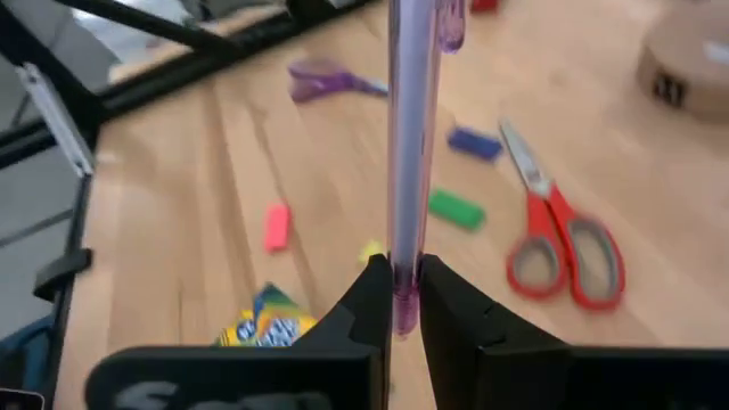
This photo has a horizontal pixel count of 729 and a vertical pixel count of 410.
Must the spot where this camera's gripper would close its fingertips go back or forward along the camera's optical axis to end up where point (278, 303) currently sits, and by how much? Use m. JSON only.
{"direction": "forward", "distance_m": 0.160}

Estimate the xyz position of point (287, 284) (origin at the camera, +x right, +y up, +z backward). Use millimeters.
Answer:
(-66, -65, -307)

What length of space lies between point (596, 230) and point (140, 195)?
0.457 metres

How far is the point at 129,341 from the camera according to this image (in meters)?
0.312

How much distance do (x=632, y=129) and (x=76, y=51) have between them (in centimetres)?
335.0

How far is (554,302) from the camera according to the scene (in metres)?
0.248

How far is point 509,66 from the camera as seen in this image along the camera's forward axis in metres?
0.401

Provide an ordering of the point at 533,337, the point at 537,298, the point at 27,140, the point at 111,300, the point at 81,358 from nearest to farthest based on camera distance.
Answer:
the point at 533,337 → the point at 537,298 → the point at 81,358 → the point at 111,300 → the point at 27,140

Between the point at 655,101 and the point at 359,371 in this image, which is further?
the point at 655,101

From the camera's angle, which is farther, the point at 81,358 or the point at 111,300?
the point at 111,300

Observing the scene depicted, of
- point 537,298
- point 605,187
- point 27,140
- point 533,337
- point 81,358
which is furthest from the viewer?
point 27,140

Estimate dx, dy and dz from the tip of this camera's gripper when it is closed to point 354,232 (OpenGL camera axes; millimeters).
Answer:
(-21, -5, -212)

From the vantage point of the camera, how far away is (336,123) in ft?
1.359

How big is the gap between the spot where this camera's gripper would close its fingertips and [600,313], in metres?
0.197

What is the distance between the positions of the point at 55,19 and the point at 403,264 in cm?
386.0

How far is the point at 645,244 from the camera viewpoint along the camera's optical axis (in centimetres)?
25.6

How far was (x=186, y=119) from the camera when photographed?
0.497 metres

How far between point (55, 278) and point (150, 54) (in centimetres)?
42.8

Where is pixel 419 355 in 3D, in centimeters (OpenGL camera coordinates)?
(3.6, -10.1, -24.9)

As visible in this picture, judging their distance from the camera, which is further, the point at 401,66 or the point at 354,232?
the point at 354,232

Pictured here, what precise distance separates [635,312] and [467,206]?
0.131 metres

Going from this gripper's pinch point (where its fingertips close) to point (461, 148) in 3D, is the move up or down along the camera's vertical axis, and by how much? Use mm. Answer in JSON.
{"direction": "up", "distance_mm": 72}

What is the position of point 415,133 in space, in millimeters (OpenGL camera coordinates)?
(10, 15, -78)

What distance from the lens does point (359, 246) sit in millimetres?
312

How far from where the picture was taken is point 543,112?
35.1cm

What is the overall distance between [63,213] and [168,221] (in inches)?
77.99

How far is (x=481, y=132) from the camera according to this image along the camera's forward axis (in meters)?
0.355
